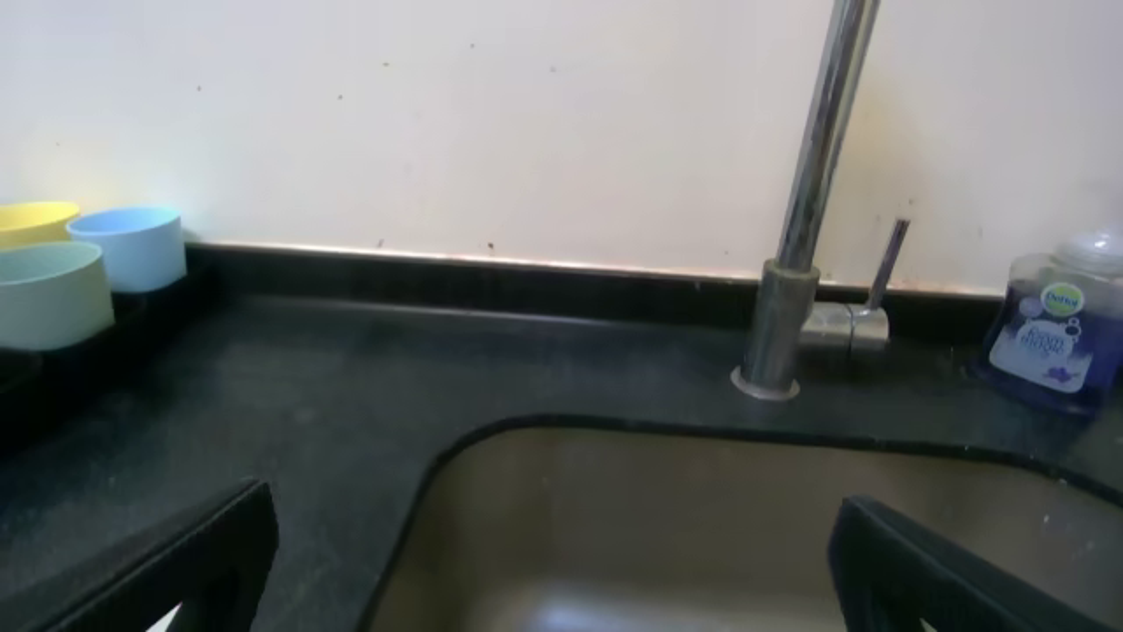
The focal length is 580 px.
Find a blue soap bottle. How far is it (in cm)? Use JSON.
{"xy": [1060, 334], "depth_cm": 40.1}
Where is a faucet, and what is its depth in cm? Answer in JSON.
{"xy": [811, 193], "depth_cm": 35.6}
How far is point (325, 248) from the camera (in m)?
0.536
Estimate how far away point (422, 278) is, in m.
0.520
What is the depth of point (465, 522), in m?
0.344
